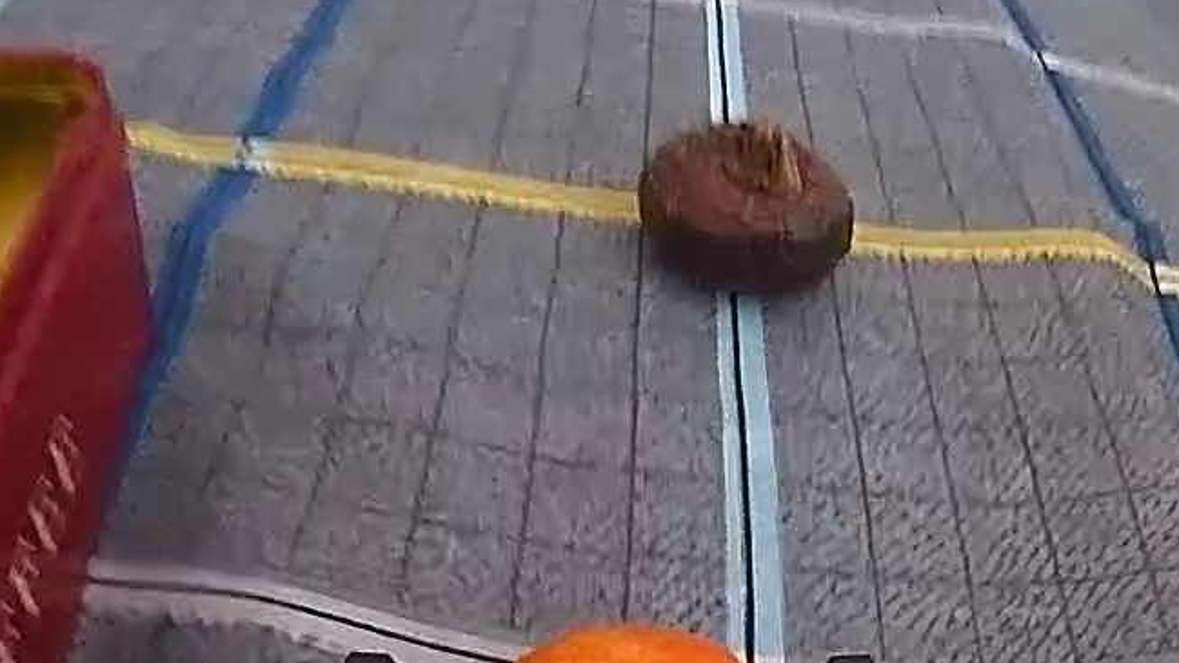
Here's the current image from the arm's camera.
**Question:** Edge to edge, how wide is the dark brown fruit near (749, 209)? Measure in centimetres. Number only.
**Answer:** 4.0

